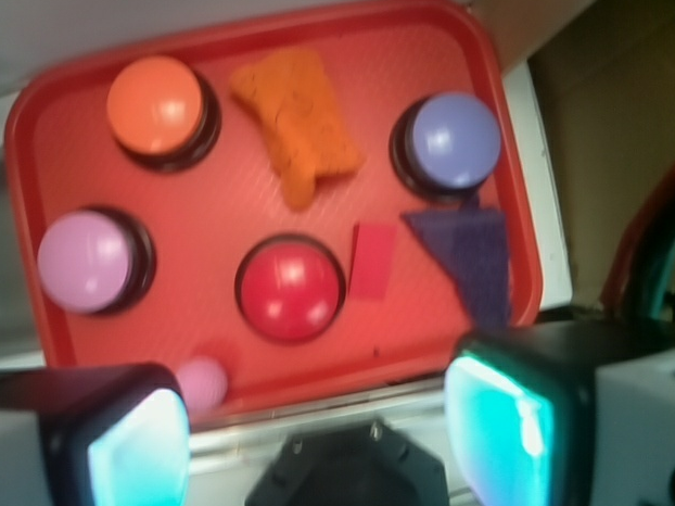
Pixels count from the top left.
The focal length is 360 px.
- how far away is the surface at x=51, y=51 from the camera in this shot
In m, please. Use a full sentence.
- The camera is separated from the surface at x=51, y=51 by 0.254 m.
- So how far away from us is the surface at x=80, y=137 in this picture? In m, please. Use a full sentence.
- The estimated depth of the surface at x=80, y=137 from the camera is 0.278 m.
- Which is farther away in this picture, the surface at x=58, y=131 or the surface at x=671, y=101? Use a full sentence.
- From the camera's viewpoint, the farther of the surface at x=58, y=131 and the surface at x=671, y=101 is the surface at x=58, y=131.
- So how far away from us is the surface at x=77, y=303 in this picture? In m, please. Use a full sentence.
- The surface at x=77, y=303 lies at roughly 0.252 m from the camera.
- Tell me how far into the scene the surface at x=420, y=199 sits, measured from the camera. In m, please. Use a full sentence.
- The surface at x=420, y=199 has a depth from the camera of 0.300 m.
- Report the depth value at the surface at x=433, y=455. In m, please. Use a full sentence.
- Measured from the camera, the surface at x=433, y=455 is 0.268 m away.
